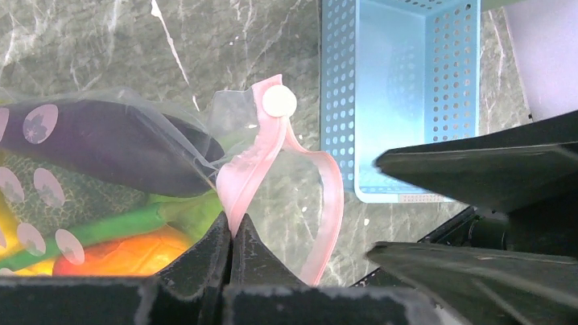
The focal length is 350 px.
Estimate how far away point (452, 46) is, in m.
0.494
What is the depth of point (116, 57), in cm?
36.7
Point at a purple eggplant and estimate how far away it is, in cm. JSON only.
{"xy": [105, 139], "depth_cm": 20.0}
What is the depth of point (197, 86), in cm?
40.1
